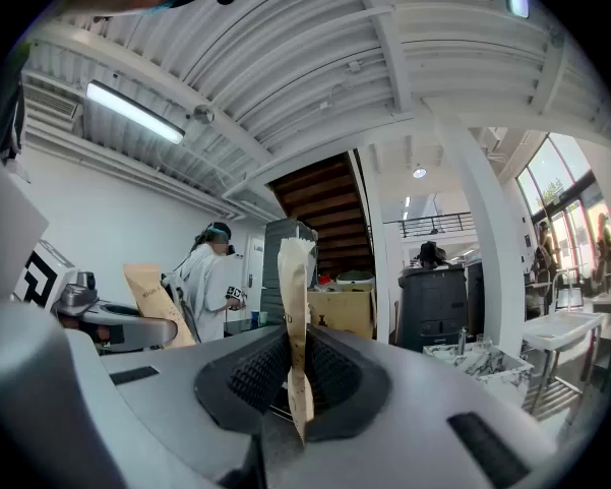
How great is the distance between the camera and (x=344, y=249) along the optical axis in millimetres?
2810

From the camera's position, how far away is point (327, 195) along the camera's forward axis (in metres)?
2.24

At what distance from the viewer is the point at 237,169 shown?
81.29 inches

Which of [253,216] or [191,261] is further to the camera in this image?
[253,216]

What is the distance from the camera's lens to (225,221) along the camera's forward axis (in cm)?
284.0

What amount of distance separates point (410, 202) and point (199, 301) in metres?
7.43

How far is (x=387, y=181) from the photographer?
579.2 cm

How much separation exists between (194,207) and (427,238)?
7.44m

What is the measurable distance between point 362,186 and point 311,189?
733mm

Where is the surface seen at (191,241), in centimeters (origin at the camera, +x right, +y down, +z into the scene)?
(-194.6, -6.0, 225.8)

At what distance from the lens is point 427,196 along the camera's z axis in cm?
535.4

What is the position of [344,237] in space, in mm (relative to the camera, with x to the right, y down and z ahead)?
(683, -126, 2676)

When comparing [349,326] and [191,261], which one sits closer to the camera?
[191,261]

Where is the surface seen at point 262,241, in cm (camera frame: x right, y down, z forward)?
(-97.6, -7.0, 343.1)

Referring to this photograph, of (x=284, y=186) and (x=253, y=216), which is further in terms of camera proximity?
(x=253, y=216)

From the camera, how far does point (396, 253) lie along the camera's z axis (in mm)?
2206

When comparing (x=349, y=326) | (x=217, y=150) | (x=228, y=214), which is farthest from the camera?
(x=228, y=214)

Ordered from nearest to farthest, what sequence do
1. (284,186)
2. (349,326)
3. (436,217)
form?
(349,326)
(284,186)
(436,217)

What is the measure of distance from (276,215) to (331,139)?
189.6 cm

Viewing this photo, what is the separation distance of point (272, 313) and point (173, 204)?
233.8 centimetres

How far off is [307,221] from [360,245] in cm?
101.3

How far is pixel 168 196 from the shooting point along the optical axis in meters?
1.92

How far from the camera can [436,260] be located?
1047 millimetres
